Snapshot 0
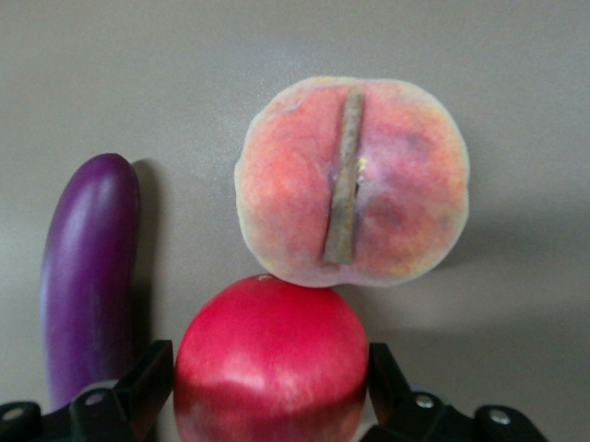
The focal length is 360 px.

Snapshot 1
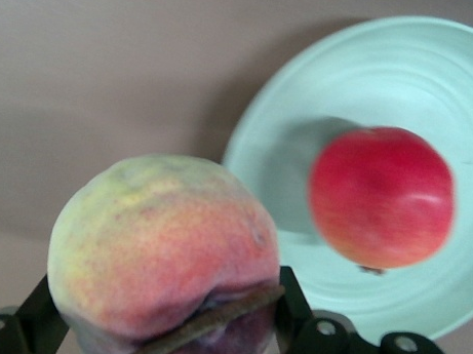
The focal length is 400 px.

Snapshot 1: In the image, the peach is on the left.
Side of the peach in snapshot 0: right.
